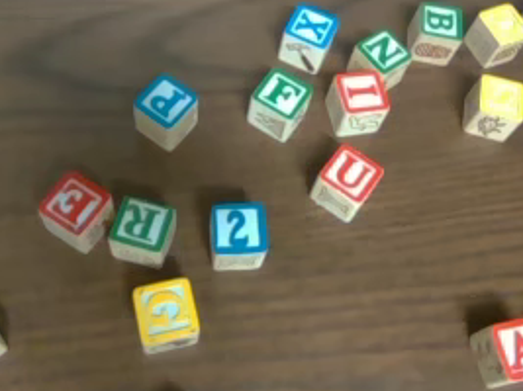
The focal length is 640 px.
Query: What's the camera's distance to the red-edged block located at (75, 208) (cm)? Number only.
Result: 35.1
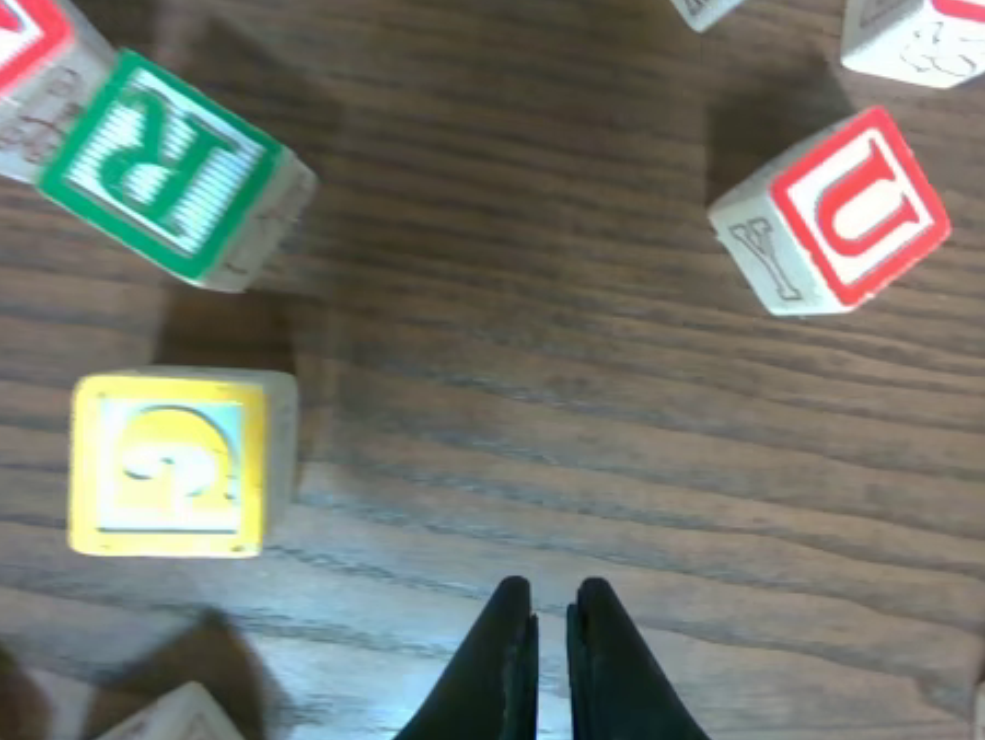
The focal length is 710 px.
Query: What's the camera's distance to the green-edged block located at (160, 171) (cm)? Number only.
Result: 11.5
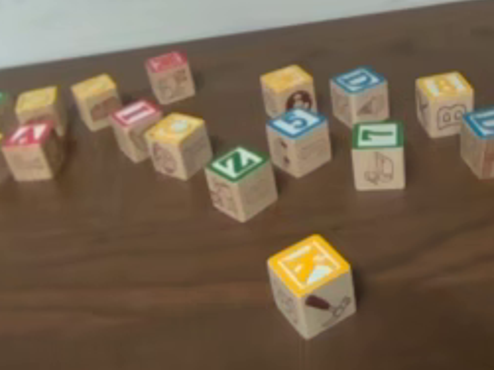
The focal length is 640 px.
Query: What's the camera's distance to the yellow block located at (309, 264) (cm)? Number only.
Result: 30.2
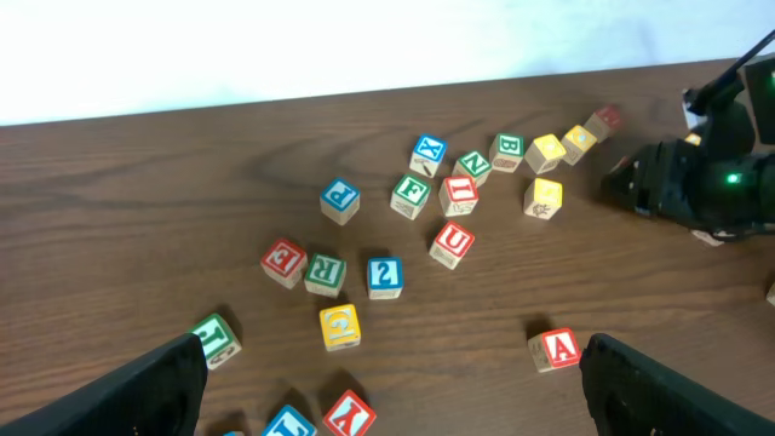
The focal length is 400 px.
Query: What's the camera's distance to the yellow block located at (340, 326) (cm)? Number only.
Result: 32.9
